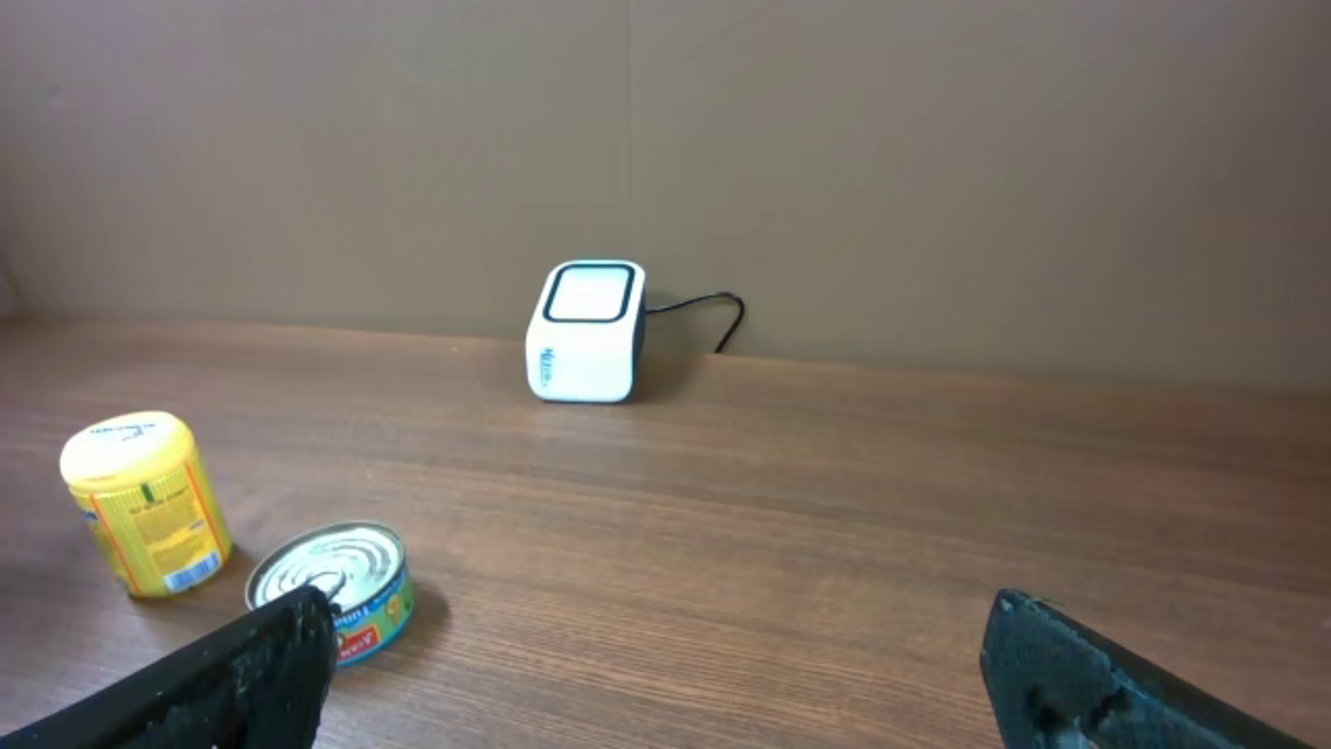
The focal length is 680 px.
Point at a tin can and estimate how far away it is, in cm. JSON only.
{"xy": [344, 560], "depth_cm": 34.0}
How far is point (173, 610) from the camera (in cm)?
35.9
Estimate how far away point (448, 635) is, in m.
0.335
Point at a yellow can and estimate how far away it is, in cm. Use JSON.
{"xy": [132, 469], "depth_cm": 33.6}
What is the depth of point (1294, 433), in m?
0.480
